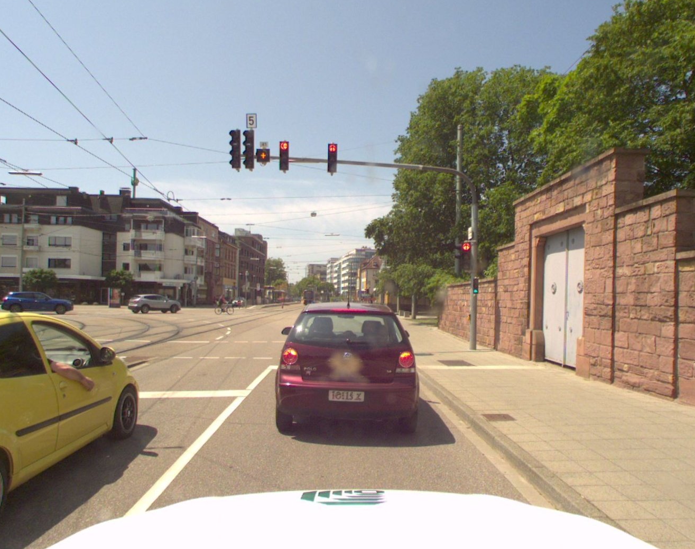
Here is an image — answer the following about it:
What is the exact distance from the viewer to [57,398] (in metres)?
4.08

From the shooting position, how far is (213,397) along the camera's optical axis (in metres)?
7.53

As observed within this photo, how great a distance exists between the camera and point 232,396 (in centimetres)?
757

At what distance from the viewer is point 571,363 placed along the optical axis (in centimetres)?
1062

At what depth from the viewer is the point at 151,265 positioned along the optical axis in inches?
2994

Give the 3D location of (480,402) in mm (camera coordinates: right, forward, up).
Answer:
(1813, 7002, -1731)

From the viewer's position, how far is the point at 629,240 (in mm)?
8162

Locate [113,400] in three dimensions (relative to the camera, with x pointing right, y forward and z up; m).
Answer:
(-2.38, 5.12, -1.27)

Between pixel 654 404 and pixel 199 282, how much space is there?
7671 centimetres

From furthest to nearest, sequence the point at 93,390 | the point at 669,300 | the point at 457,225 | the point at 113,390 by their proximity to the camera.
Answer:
the point at 457,225 > the point at 669,300 > the point at 113,390 > the point at 93,390

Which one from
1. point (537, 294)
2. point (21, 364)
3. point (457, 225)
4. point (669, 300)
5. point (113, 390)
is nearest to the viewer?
point (21, 364)

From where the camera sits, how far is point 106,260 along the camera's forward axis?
7101cm

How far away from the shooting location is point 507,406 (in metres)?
6.58

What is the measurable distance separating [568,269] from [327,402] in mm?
7453

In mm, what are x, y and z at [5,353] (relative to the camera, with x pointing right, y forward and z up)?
(-2705, 3963, -613)

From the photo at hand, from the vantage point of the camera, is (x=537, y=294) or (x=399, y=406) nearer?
(x=399, y=406)

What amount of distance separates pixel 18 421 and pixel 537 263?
437 inches

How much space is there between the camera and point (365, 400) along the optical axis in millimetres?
5382

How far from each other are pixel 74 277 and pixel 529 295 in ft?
208

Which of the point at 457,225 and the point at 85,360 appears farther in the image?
the point at 457,225

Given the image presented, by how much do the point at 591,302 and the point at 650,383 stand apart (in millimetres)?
2071

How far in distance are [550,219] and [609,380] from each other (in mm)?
4083

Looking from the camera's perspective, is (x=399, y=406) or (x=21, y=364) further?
(x=399, y=406)
